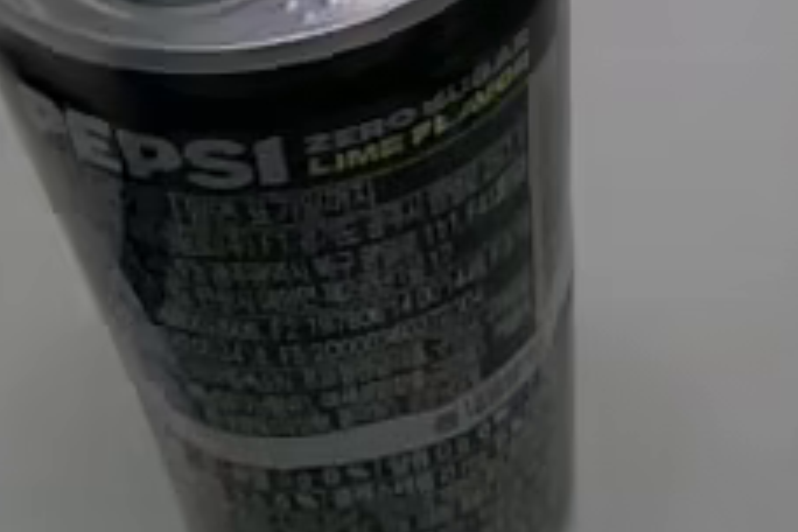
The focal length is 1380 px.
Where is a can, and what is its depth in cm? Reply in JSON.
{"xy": [292, 57], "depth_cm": 10.3}
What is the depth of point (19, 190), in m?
0.232
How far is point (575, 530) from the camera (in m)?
0.184
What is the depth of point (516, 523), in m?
0.164
